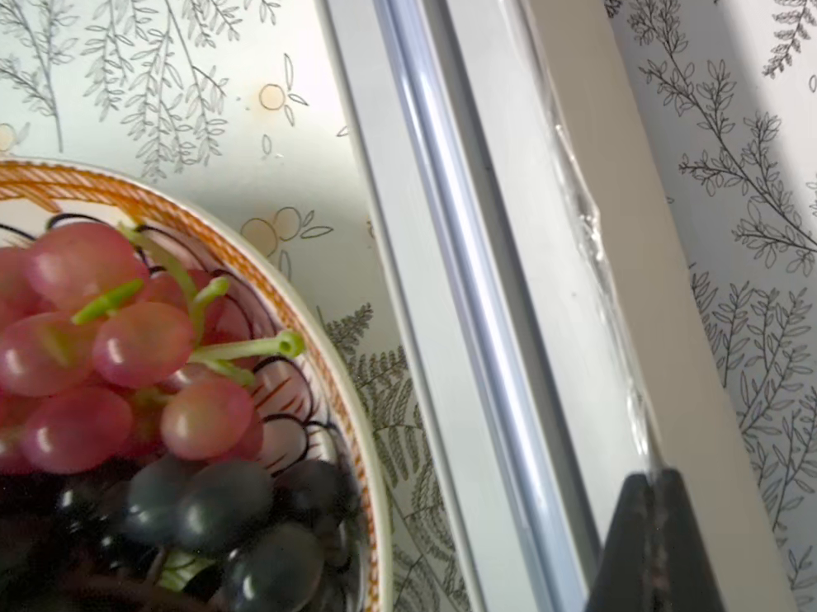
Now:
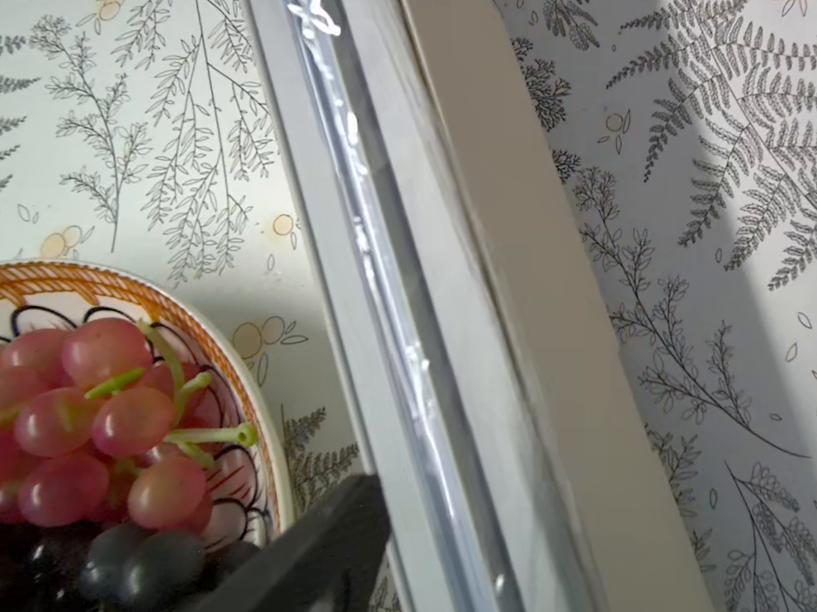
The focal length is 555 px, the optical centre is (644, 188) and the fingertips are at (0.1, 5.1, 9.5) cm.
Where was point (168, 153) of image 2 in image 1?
[101, 21]
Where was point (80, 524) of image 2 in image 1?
[109, 465]
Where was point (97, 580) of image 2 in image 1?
[148, 523]
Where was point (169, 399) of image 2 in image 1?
[183, 313]
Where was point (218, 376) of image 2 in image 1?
[236, 280]
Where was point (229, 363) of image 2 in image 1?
[250, 262]
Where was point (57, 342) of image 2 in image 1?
[18, 261]
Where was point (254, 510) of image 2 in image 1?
[314, 424]
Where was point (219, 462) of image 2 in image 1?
[259, 377]
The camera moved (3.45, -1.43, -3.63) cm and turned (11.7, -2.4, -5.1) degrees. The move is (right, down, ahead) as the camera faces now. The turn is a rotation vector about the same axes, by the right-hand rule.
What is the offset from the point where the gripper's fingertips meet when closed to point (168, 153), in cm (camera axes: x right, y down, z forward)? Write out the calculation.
In image 1: (101, 21)
Lens distortion: small, but non-square pixels can throw off triangulation
Depth by eye ≈ 23.4 cm
Right of the camera ≈ -20.2 cm
Down from the camera ≈ -1.4 cm
Offset = (right, down, depth) − fingertips = (-20.2, -1.4, 23.4) − (0.1, 5.1, 9.5) = (-20.3, -6.5, 13.9) cm
If I closed now, would that point be between the fingertips? no
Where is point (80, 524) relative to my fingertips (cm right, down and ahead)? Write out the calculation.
In image 1: (109, 465)
Lens distortion: small, but non-square pixels can throw off triangulation
Depth by eye ≈ 15.9 cm
Right of the camera ≈ -16.3 cm
Down from the camera ≈ 9.0 cm
Offset = (right, down, depth) − fingertips = (-16.3, 9.0, 15.9) − (0.1, 5.1, 9.5) = (-16.4, 3.9, 6.4) cm
If I closed now, would that point be between the fingertips? no
